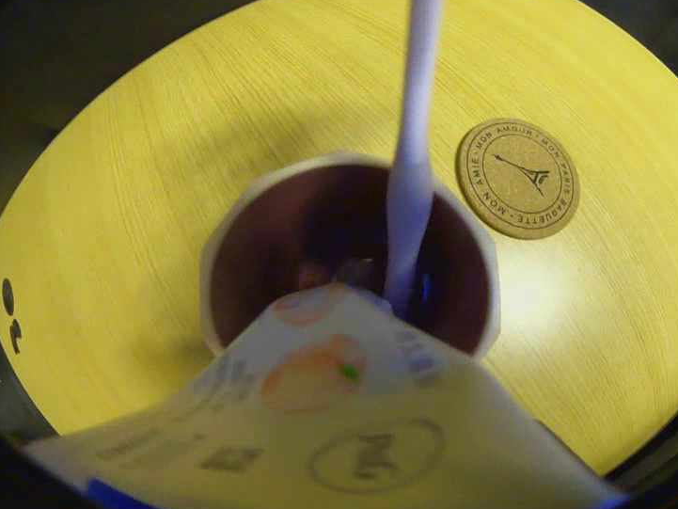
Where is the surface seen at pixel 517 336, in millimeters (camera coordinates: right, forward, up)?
(107, 155, -60)

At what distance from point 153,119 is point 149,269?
0.142m

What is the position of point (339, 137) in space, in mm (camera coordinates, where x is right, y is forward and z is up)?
(-1, 181, 85)

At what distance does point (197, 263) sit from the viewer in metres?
0.178

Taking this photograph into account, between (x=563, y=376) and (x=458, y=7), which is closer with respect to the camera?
(x=563, y=376)

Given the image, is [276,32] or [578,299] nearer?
[578,299]

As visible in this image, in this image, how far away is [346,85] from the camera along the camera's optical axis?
7.27 inches

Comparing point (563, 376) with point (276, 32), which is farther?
point (276, 32)

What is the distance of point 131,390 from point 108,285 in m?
0.095

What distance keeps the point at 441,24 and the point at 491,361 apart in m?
0.311

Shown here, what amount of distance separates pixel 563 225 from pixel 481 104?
0.369 feet

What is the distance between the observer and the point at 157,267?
0.590ft

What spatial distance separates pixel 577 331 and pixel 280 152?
0.243m

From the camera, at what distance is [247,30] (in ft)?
0.660

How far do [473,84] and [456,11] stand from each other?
12.8cm

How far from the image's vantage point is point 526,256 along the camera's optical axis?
15.9 cm

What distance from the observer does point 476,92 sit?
0.174 metres

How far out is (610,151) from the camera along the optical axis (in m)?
0.157

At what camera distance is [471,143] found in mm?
168

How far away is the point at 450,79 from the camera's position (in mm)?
177

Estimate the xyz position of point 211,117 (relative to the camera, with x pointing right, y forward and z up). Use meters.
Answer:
(-0.099, 0.191, 0.115)
